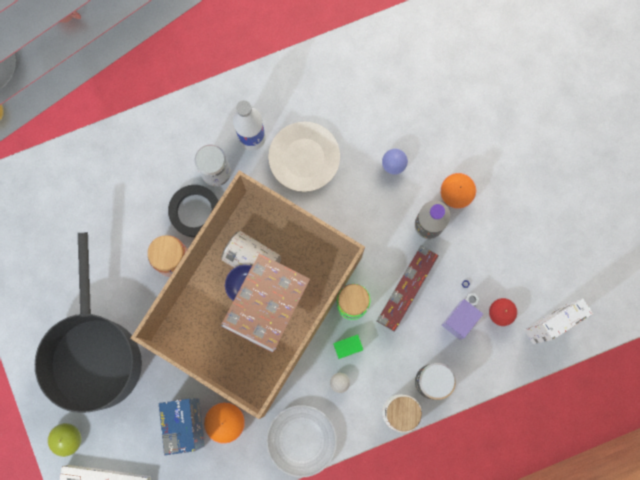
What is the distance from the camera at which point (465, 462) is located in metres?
2.825

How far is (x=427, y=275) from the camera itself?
2048 millimetres

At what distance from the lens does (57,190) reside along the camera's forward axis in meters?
2.118

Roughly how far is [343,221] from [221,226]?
0.874 ft

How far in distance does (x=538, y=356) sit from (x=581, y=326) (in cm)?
11.4

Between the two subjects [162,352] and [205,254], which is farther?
[205,254]

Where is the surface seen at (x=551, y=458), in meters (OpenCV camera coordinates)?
(0.681, 0.643, 2.825)

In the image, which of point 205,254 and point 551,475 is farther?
point 551,475

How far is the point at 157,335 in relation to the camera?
81.31 inches

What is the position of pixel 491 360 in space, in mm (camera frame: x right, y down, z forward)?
(368, 258, 2057)

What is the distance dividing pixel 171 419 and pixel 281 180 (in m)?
0.567

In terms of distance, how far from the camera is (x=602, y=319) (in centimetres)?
207.0

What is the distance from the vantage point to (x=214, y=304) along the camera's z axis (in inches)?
81.70

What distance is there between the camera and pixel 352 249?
6.580 ft

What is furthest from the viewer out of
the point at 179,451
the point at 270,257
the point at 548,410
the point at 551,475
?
the point at 548,410

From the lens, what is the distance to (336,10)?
3040 mm

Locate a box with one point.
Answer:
(407, 288)

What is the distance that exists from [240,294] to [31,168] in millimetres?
576
